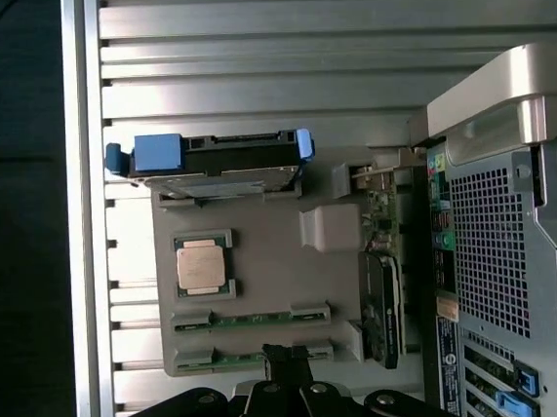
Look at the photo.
The camera is separated from the expansion card at pixel <385, 300> by 299 mm.
Comparing the computer case at pixel <492, 241> and the desk at pixel <249, 64>, the more distant object is the desk.
The tray at pixel <268, 222> and the processor chip at pixel <199, 268> are 78 mm apart.
Straight-line distance, the spot at <273, 71> to the hard drive at pixel <215, 163>: 203 mm.
Relative to the camera, the tray at pixel <268, 222> sits at a depth of 368 mm.
The camera sees the processor chip at pixel <199, 268> at a depth of 349 mm.
The spot at <477, 340> sits deeper in the scene than the hard drive at pixel <215, 163>, by 95 mm.
The distance separating the computer case at pixel <492, 241> and the desk at pixel <249, 64> is roughly 270 mm.
